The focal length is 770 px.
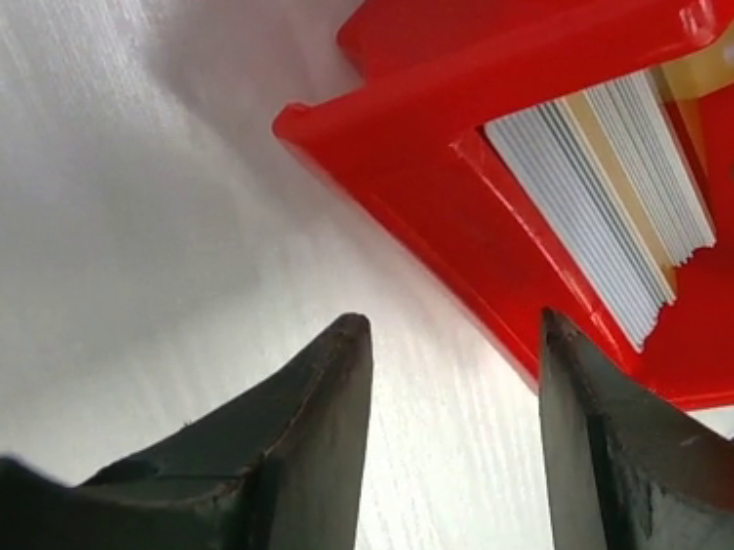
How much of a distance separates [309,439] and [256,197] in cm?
7.6

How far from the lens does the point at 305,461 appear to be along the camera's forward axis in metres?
0.09

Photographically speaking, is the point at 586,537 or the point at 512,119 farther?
the point at 512,119

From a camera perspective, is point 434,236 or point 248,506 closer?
point 248,506

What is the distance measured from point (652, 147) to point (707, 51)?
2.37 inches

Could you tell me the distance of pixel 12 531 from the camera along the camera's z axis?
0.04 meters

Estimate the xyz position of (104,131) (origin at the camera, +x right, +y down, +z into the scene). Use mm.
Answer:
(-44, -25, 134)

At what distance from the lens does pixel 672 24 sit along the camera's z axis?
0.09 meters

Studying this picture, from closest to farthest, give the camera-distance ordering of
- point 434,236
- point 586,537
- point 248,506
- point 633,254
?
1. point 248,506
2. point 586,537
3. point 434,236
4. point 633,254

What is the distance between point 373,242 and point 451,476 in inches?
3.46

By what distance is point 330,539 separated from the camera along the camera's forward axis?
0.334ft

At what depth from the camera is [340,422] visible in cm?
10.9

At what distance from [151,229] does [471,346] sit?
3.87 inches

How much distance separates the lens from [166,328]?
0.16m

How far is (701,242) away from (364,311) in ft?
0.28

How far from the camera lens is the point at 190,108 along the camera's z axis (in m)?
0.14

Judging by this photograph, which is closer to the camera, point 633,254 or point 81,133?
point 81,133

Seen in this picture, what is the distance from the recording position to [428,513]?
8.98 inches

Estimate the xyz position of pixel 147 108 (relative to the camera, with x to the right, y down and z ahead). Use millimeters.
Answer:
(-38, -29, 136)

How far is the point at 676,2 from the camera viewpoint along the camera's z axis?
0.09 metres

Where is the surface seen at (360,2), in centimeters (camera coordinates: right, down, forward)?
(-0.1, -5.4, 15.0)

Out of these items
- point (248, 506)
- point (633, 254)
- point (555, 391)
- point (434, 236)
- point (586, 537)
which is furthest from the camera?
point (633, 254)
